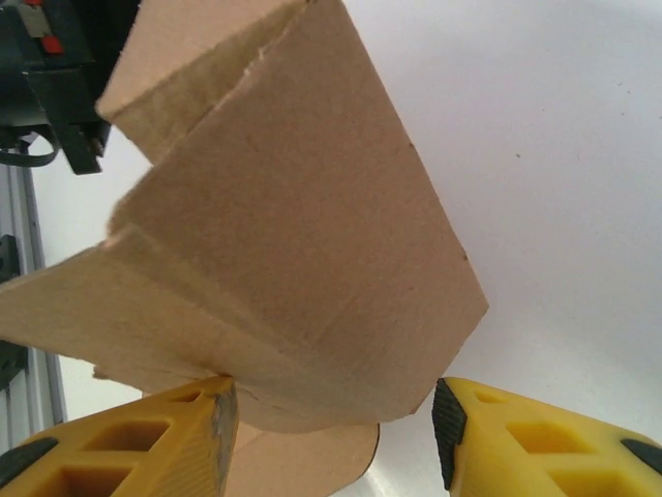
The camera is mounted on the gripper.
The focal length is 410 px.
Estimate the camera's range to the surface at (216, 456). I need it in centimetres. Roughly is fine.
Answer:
8cm
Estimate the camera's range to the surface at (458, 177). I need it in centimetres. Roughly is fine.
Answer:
24cm
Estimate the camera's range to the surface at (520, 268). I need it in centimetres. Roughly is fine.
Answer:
20cm
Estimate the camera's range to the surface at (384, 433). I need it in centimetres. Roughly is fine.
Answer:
21cm
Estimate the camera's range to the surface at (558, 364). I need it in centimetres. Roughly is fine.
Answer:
18cm
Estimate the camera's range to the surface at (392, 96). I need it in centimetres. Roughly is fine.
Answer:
29cm
